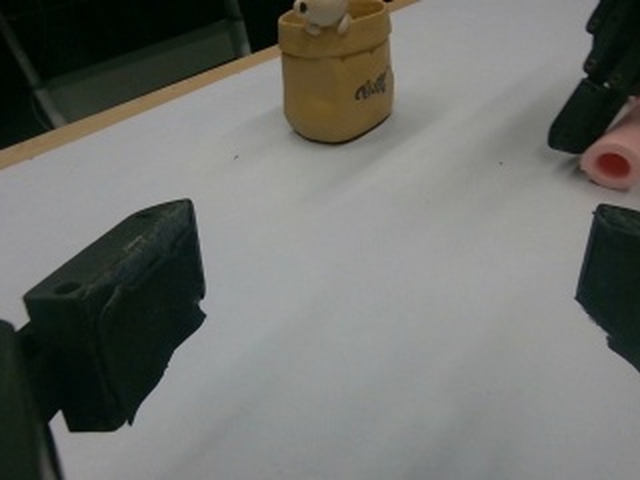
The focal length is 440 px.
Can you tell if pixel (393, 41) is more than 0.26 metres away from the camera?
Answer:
yes
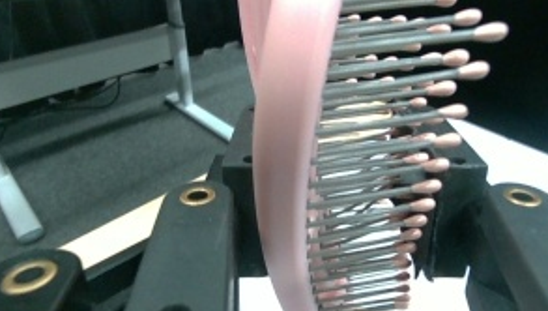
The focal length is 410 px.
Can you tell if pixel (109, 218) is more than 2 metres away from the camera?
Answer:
no
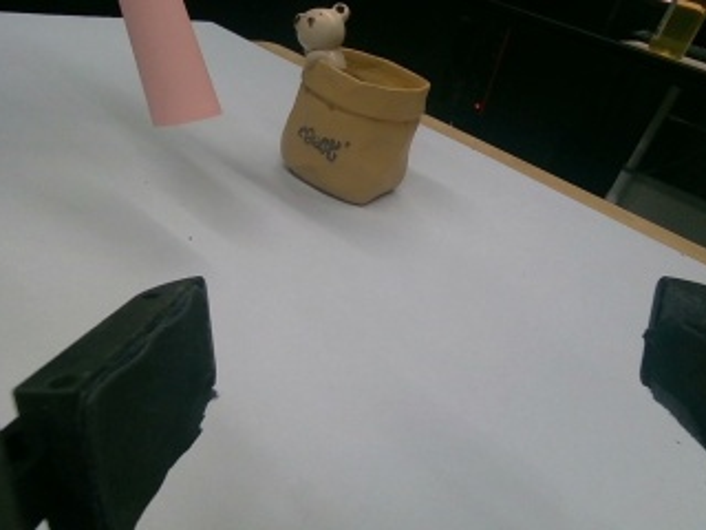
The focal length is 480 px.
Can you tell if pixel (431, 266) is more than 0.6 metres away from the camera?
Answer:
no
